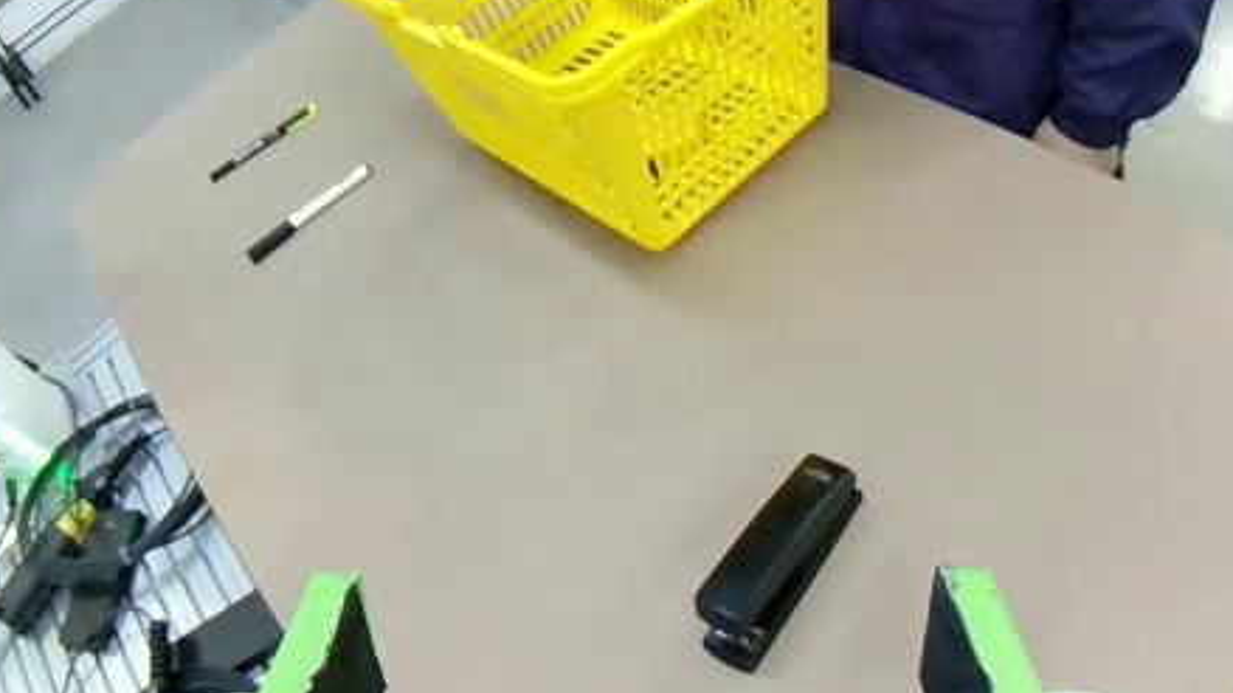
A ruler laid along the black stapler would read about 119 mm.
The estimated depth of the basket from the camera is 930 mm.
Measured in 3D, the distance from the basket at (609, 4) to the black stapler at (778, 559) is 591 mm.
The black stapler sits 502 mm from the camera.
